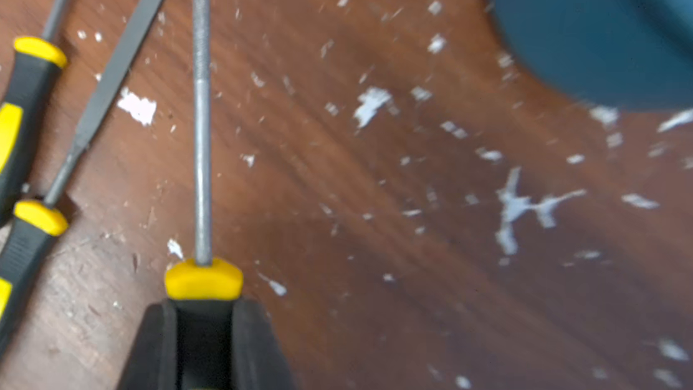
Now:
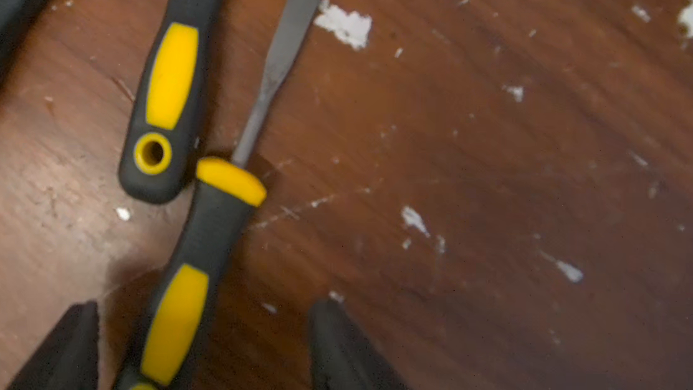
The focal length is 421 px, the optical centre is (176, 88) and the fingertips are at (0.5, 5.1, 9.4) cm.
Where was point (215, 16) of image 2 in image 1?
[44, 97]
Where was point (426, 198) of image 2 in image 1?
[184, 233]
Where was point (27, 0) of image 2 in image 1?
out of view
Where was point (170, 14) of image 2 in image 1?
[6, 96]
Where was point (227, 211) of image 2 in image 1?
[32, 238]
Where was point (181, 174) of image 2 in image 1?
[1, 211]
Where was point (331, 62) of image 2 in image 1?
[127, 133]
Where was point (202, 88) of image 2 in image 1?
[23, 149]
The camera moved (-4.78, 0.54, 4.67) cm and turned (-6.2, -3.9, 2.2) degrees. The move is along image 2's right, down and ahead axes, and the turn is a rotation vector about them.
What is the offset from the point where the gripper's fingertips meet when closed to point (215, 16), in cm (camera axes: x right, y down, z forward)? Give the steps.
Same point in image 1: (44, 97)
Lens distortion: small
Corrected for the turn = (44, 97) rotated by (6.2, 3.9, -2.2) degrees = (74, 56)
Disparity in x = 74 − 215 = -141 px
Pixels from centre = 74 − 176 = -102 px
Depth = (focal length × move right − pixels from centre × move ahead) / disparity = (421 × (-4.78) − (-102) × 4.67) / (-141) = (-2012.38 − (-476.34)) / (-141) = -1536.04 / (-141) = 10.9 cm
Right of the camera ≈ 1.0 cm
Down from the camera ≈ -1.7 cm
Offset = (right, down, depth) − fingertips = (1.0, -1.7, 10.9) − (0.5, 5.1, 9.4) = (0.5, -6.8, 1.5) cm
Would the fingertips close on that exact spot? no
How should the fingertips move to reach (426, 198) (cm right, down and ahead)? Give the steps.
Same point in image 1: (184, 233)
Lens distortion: small
Corrected for the turn = (184, 233) rotated by (6.2, 3.9, -2.2) degrees = (217, 183)
Disparity in x = 217 − 426 = -209 px
Pixels from centre = 217 − 176 = 41 px
Depth = (focal length × move right − pixels from centre × move ahead) / disparity = (421 × (-4.78) − 41 × 4.67) / (-209) = (-2012.38 − 191.47) / (-209) = -2203.85 / (-209) = 10.5 cm
Right of the camera = (x − centre x) × depth / focal length = (426 − 176) × 10.5 / 421 = 6.2 cm
Down from the camera = (y − centre y) × depth / focal length = (198 − 88) × 10.5 / 421 = 2.7 cm
Offset = (right, down, depth) − fingertips = (6.2, 2.7, 10.5) − (0.5, 5.1, 9.4) = (5.7, -2.4, 1.1) cm
Would the fingertips close on that exact spot? no
